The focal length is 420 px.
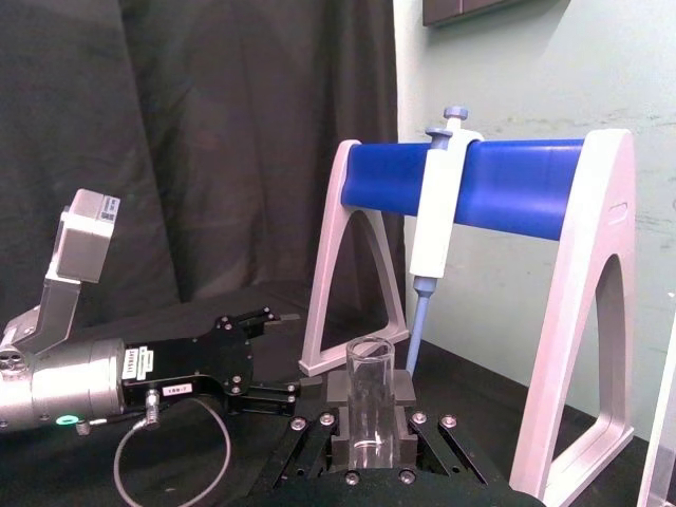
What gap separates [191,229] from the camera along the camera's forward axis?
2.431 feet

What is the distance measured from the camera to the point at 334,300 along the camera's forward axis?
73.7 cm

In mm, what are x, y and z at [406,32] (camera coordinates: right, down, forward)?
(137, -443, 824)

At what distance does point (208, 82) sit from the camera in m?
0.70

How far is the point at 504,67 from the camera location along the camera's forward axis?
2.283 feet

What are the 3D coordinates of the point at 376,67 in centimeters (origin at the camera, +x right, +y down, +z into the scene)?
(7.7, -37.0, 81.8)

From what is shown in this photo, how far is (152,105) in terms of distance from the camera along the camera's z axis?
2.154 feet

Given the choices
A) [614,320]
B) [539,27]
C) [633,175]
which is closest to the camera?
[633,175]

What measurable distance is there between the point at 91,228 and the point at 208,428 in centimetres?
27.5

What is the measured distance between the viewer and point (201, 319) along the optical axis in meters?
0.68

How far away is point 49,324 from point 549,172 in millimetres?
345

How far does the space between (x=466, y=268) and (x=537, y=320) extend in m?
0.17

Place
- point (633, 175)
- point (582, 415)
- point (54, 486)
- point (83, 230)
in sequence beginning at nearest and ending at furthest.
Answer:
1. point (83, 230)
2. point (633, 175)
3. point (54, 486)
4. point (582, 415)

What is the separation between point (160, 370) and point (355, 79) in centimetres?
67.8

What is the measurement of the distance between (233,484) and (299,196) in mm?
572

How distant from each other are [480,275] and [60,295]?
749 millimetres

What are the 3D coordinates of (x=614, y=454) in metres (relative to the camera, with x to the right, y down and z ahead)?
(0.243, 0.176, 0.362)

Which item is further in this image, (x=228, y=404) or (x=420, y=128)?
(x=420, y=128)

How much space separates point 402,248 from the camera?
93.8 centimetres

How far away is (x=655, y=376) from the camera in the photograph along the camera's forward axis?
633mm

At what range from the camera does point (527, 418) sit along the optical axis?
0.29 meters

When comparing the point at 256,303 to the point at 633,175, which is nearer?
the point at 633,175
